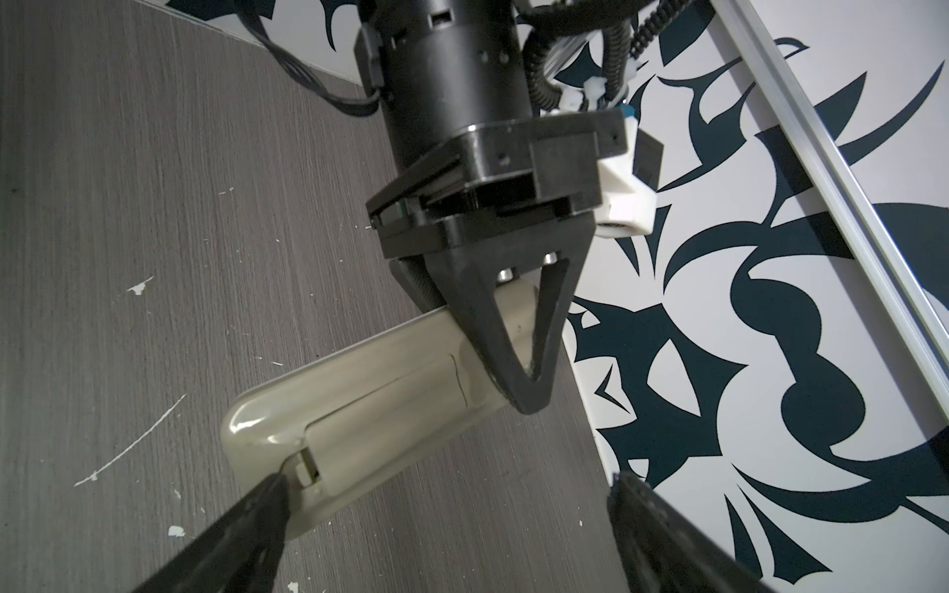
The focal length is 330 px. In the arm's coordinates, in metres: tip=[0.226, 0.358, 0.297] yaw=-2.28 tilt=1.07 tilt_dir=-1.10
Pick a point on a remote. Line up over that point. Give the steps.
Remote: pixel (379, 405)
Spot straight below the gripper: (267, 489)
Gap right in the picture ≈ -0.014 m (measured parallel to the ground, though from here the point appears right of the landing spot)
Gap up in the picture ≈ 0.024 m
Picture right, in the arm's axes = (cos(yaw), sin(yaw)) = (cos(-2.28), sin(-2.28)) = (-0.651, -0.759)
Picture up, in the arm's axes = (-sin(yaw), cos(yaw)) = (0.759, -0.651)
Move = gap right × picture right + gap up × picture up = -0.014 × (-0.651, -0.759) + 0.024 × (0.759, -0.651) = (0.027, -0.005) m
Goal = tip + move = (0.226, 0.358) + (0.027, -0.005) = (0.253, 0.353) m
Length of the move = √(0.027² + (-0.005)²) = 0.027 m
Lined up before the move (within 0.02 m)? 0.027 ≥ 0.02, so no
